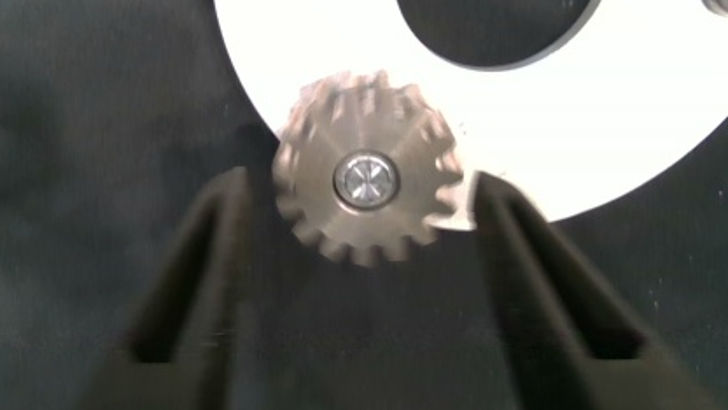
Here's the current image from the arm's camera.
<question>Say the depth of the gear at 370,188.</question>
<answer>The camera depth at the gear at 370,188 is 122 millimeters.</answer>
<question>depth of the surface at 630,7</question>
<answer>The surface at 630,7 lies at roughly 141 millimeters from the camera.</answer>
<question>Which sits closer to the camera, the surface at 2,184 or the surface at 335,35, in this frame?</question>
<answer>Checking the surface at 2,184 against the surface at 335,35, the one with less depth is the surface at 335,35.</answer>
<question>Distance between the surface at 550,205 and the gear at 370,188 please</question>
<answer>Measured point to point, the surface at 550,205 and the gear at 370,188 are 64 millimeters apart.</answer>
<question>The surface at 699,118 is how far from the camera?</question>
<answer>The camera sees the surface at 699,118 at a depth of 152 millimeters.</answer>
